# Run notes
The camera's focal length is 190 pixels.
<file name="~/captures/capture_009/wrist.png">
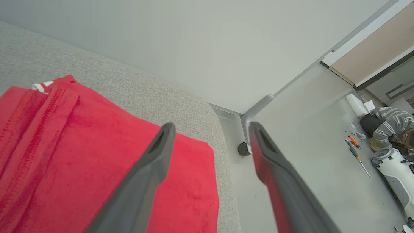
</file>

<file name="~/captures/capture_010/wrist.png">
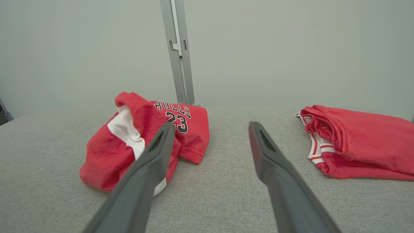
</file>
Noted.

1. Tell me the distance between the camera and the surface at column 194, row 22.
67.1cm
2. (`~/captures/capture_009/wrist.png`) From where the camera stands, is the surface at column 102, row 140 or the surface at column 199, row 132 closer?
The surface at column 102, row 140
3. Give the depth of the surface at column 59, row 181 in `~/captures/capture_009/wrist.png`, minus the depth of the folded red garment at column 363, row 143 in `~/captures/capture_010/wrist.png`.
-14.1cm
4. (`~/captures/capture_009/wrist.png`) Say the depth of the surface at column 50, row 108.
14.6cm
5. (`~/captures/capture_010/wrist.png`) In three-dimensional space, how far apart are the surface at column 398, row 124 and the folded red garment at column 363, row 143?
12.4cm
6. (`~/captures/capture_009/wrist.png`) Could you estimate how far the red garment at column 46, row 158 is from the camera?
12.8cm
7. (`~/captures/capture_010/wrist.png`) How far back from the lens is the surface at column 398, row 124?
32.0cm
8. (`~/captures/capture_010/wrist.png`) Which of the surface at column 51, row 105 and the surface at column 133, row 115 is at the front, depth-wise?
The surface at column 133, row 115
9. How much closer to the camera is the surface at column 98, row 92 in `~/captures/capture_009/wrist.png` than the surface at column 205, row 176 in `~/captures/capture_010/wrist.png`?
5.3cm
